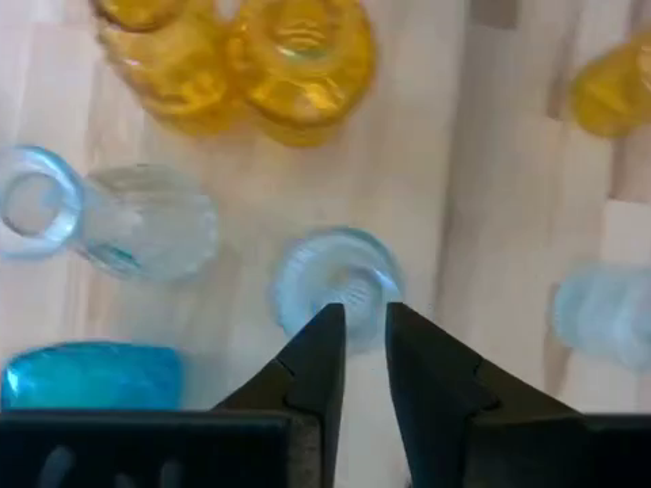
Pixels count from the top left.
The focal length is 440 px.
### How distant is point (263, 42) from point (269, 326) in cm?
approximately 16.5 cm

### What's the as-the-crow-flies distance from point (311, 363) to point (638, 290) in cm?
approximately 28.3 cm

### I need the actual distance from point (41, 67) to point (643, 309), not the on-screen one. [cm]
approximately 43.4 cm

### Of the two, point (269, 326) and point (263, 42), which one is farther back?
point (269, 326)

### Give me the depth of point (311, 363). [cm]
approximately 7.1 cm

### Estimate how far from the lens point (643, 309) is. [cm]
approximately 26.9 cm

